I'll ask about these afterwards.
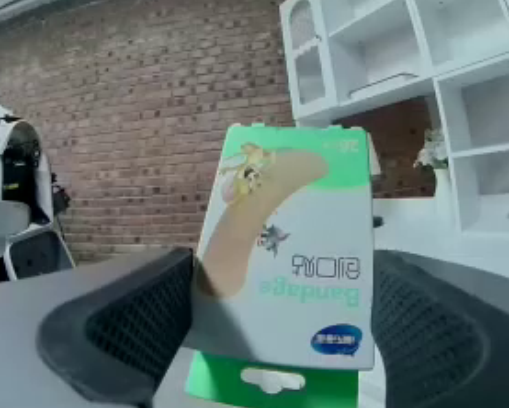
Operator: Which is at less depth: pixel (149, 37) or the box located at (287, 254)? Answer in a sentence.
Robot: The closer one is the box located at (287, 254).
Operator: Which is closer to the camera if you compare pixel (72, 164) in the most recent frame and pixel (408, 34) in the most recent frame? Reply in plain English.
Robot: Pixel (408, 34) in the most recent frame, by the look of it.
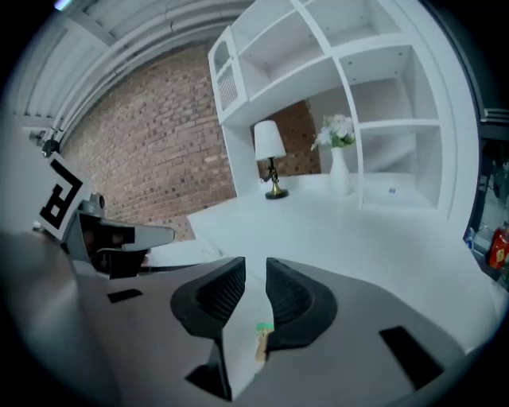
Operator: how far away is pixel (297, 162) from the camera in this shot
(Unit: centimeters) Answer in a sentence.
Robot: I'd estimate 105.7 cm.
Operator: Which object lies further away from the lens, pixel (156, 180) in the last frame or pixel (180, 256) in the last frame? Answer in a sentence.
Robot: Pixel (180, 256) in the last frame is further.
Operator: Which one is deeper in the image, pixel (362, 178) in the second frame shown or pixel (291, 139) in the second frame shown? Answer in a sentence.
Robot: The more distant is pixel (291, 139) in the second frame shown.
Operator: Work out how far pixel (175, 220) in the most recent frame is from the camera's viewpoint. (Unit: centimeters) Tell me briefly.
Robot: Depth: 110.3 cm.
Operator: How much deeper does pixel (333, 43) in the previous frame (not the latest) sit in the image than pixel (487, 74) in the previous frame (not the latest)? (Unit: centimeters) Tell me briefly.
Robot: About 38.5 cm.
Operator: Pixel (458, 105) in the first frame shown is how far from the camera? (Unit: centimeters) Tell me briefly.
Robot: 77.6 cm or so.
